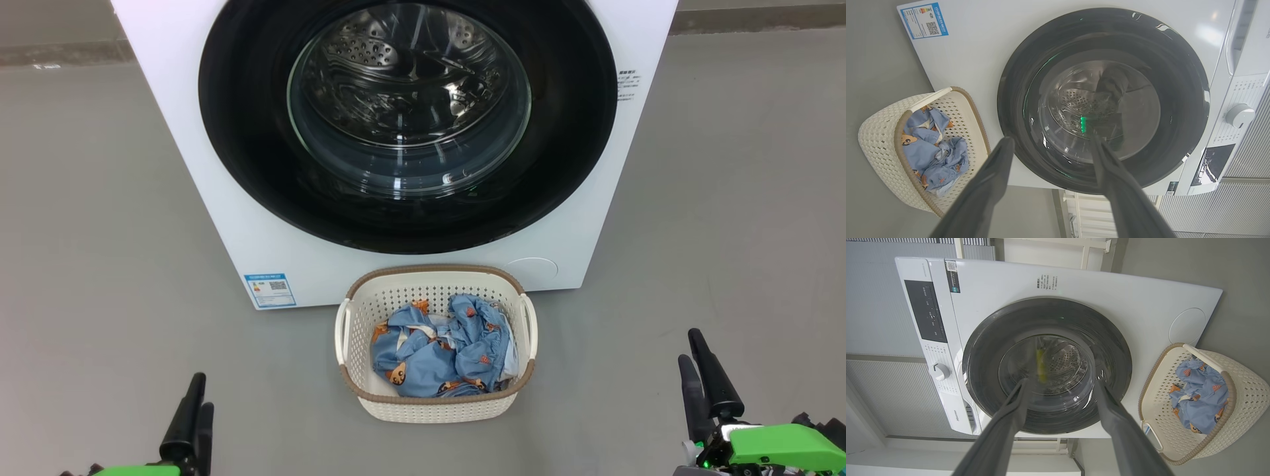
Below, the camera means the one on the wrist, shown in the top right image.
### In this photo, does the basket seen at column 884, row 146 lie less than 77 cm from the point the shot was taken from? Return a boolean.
True

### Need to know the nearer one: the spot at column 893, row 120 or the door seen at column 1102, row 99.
The spot at column 893, row 120

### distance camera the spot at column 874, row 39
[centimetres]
38.5 cm

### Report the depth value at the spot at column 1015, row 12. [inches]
14.6 in

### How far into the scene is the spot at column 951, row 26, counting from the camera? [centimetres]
40.9 cm

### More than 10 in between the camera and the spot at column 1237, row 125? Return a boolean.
True

